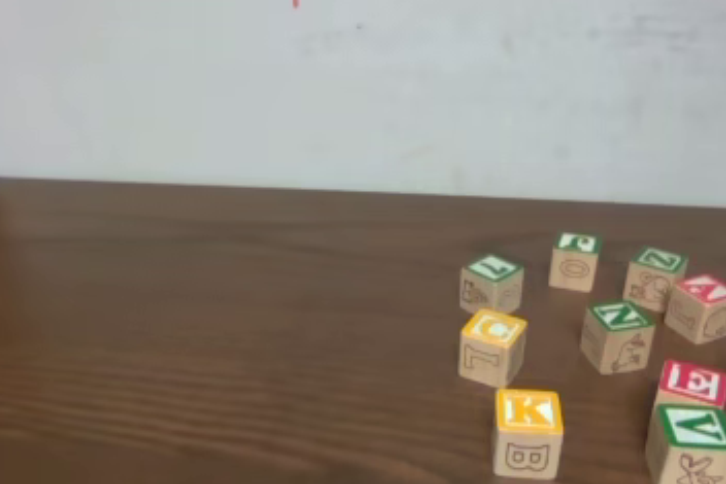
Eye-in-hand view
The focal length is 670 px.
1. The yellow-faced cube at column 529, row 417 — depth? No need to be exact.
~31 cm
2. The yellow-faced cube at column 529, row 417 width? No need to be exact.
~3 cm
